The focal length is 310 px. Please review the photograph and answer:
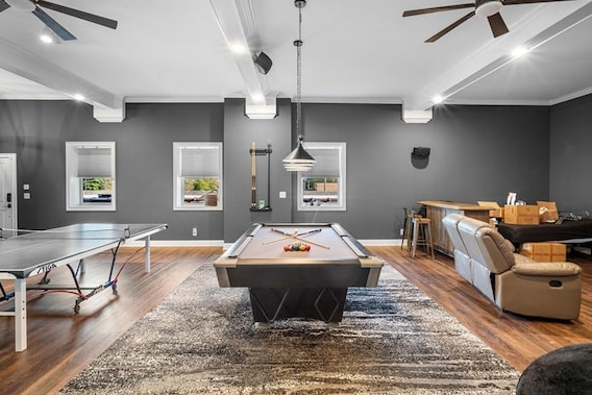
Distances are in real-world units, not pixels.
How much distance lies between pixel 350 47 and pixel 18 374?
4606mm

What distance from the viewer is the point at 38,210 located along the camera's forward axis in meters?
6.60

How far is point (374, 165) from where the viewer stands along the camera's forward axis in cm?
668

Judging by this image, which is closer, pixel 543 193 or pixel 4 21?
pixel 4 21

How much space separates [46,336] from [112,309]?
63 cm

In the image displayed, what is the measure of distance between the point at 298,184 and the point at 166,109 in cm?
324

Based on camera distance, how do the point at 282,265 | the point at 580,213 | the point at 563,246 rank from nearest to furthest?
the point at 282,265, the point at 563,246, the point at 580,213

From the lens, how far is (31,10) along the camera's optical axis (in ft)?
8.46

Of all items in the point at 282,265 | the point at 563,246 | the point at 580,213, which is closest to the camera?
the point at 282,265

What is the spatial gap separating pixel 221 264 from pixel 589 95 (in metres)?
7.47

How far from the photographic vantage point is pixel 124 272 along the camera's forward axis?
475 cm

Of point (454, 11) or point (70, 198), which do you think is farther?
point (70, 198)

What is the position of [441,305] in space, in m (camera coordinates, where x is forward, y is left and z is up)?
(3.36, -1.57, -1.17)

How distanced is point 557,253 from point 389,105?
13.1 feet

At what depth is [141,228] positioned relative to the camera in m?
4.43

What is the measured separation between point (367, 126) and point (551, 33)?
3.61 m

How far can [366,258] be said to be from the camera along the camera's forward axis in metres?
2.31

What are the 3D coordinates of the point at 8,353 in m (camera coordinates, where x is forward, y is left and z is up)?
(2.46, 2.24, -1.22)

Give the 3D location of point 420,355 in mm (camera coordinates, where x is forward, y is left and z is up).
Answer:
(2374, -946, -1202)

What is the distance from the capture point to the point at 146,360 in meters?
2.34

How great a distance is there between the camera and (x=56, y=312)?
3.27m

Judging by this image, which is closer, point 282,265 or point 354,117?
point 282,265

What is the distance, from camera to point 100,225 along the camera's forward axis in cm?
477
